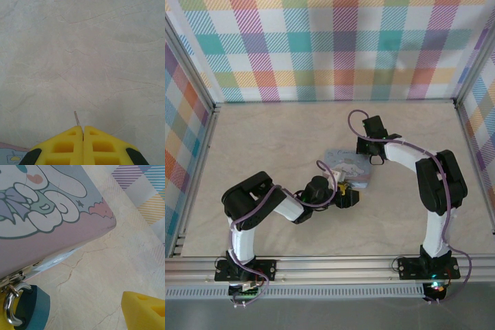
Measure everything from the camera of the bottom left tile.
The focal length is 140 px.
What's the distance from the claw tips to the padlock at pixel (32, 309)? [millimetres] It's 30 mm.
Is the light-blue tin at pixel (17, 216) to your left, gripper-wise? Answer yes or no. Yes.
